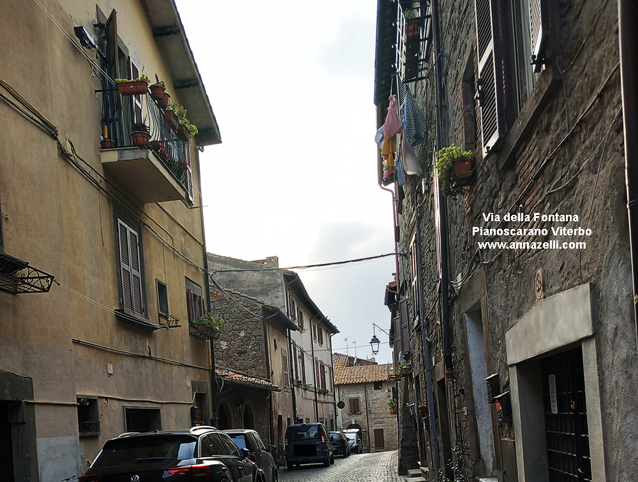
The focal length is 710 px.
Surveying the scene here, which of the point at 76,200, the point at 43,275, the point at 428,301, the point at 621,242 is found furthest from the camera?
the point at 428,301

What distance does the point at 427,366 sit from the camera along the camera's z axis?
14.0 m

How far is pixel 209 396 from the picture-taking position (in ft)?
53.2

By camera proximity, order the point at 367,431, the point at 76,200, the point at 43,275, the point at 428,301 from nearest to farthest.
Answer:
the point at 43,275
the point at 76,200
the point at 428,301
the point at 367,431

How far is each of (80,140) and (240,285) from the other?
22452 millimetres

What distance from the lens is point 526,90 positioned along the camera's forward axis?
5762 millimetres

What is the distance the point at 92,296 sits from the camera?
31.9ft

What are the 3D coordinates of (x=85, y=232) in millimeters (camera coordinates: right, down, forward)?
(-3205, -118, 9727)

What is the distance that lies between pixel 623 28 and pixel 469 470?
7281 mm

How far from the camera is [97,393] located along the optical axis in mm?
9555

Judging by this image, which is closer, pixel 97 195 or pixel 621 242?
pixel 621 242

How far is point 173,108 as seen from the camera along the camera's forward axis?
42.0ft

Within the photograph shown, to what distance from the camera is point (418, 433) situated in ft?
60.8

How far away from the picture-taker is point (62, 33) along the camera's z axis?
9805 mm

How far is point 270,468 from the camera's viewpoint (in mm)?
12969

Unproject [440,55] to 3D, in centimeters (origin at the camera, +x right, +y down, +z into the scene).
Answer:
(169, -257, 986)

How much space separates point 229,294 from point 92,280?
1784 centimetres

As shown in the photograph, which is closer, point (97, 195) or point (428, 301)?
point (97, 195)

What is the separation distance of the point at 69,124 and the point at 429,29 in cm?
556

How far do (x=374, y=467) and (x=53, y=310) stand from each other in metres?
17.1

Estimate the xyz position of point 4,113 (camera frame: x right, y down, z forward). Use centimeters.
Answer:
(-326, -132, 735)

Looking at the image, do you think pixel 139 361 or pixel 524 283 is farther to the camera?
pixel 139 361

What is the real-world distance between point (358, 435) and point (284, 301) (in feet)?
73.6
